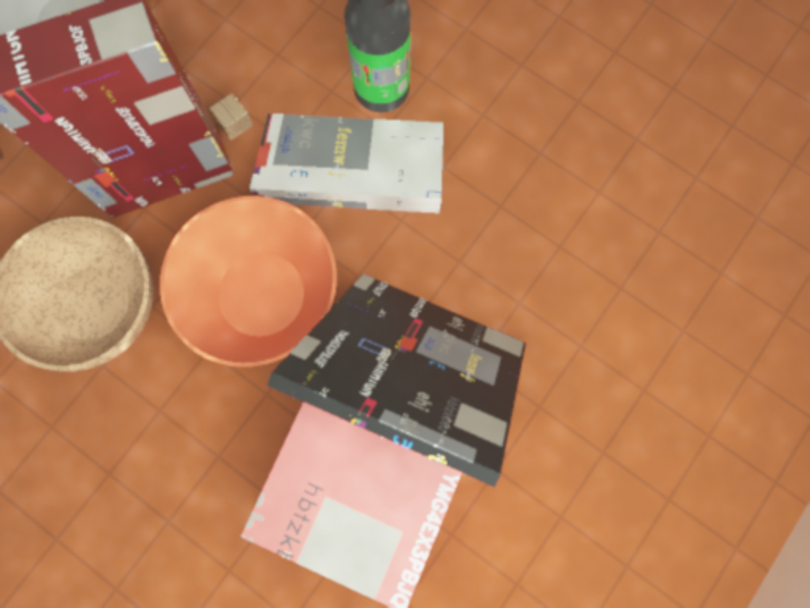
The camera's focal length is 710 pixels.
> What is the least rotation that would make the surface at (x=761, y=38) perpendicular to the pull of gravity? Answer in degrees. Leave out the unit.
0
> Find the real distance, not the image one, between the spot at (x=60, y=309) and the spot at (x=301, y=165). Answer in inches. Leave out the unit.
8
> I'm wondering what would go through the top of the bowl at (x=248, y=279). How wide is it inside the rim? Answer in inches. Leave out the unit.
4
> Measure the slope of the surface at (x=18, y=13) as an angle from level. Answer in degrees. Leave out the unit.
45
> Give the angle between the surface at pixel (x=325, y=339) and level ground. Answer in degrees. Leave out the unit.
54
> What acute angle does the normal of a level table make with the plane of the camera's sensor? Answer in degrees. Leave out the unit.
77
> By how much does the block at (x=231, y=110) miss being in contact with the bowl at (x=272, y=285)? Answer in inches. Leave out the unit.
3
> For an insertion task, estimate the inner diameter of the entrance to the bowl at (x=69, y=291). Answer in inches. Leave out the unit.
4
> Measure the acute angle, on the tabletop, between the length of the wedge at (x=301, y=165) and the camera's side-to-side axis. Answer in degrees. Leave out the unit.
3
